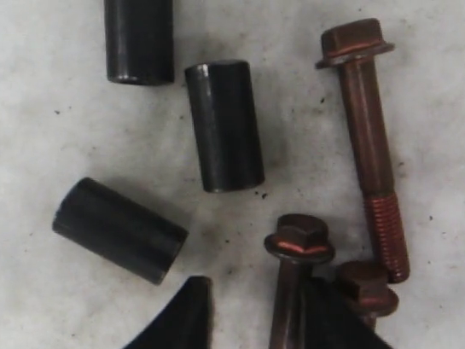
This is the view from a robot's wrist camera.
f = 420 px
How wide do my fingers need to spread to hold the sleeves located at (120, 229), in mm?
17 mm

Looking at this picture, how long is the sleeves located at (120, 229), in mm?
33 mm

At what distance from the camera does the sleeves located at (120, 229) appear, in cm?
11.4 cm

